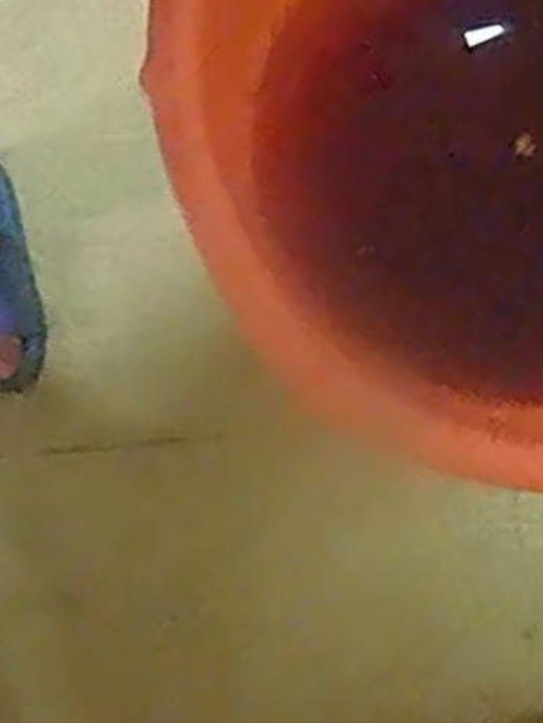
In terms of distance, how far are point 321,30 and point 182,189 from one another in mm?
145

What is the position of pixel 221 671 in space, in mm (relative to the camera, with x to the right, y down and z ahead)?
(-50, 321, 1116)

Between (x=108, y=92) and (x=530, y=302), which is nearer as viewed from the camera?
(x=530, y=302)

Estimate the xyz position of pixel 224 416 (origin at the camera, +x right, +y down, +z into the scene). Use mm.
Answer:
(-53, 63, 1252)

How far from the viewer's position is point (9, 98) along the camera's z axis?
3.977 ft

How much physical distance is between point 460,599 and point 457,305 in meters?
0.759

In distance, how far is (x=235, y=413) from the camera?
1254mm

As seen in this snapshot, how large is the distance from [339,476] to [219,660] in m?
0.243

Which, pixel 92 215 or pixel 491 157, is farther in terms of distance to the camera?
pixel 92 215

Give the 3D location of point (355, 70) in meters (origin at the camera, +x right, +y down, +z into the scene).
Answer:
(0.037, -0.129, 0.461)

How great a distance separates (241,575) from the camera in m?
1.178

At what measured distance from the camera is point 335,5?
0.457 metres

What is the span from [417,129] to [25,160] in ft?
2.772

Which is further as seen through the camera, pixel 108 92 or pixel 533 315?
pixel 108 92

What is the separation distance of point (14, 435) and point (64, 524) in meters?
0.114

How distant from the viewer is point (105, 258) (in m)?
1.263

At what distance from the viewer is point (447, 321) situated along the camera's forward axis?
45.9cm

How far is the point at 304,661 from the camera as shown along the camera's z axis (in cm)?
112.9

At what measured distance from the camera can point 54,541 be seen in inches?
45.60

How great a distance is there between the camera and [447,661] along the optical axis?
112.0 cm

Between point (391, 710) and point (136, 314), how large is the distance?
530 millimetres
